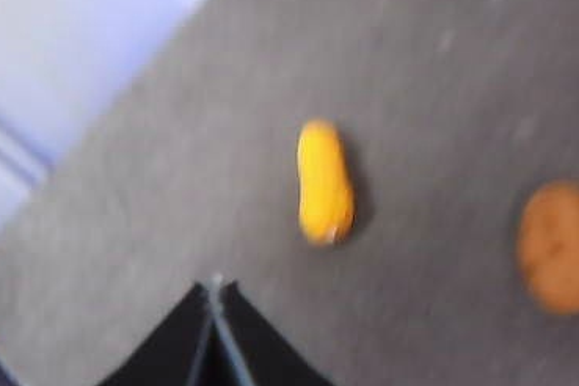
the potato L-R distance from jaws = Right: 215 mm.
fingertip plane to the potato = 284 mm.
